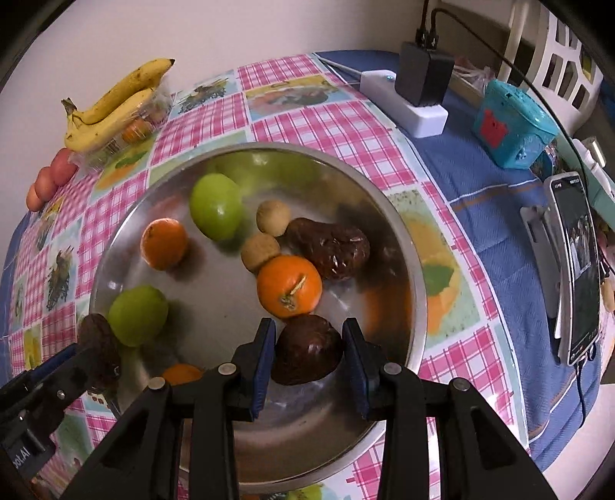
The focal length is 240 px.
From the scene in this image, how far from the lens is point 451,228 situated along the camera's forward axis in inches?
6.11

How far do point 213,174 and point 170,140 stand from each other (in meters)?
0.142

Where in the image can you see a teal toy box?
(511, 123)

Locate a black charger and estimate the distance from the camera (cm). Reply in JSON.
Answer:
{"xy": [418, 84], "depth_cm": 15.4}

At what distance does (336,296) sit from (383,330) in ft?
0.121

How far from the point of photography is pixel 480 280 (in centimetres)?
13.7

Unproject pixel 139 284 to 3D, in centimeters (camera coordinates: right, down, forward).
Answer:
(-13.7, 1.7, 15.8)

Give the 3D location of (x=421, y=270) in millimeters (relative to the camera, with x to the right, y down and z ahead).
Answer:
(60, 3, 113)

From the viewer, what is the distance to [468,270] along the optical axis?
0.141 meters

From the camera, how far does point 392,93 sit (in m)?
0.190

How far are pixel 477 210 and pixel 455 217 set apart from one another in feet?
0.085

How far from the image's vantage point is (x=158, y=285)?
6.29 inches

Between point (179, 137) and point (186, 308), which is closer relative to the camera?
point (186, 308)

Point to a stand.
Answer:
(543, 263)

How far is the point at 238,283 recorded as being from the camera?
156mm

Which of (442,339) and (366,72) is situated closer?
(442,339)

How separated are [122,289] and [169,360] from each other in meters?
0.072

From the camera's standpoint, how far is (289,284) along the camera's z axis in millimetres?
118

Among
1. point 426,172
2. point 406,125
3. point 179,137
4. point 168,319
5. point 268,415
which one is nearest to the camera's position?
point 268,415

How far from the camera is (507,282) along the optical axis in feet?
0.437
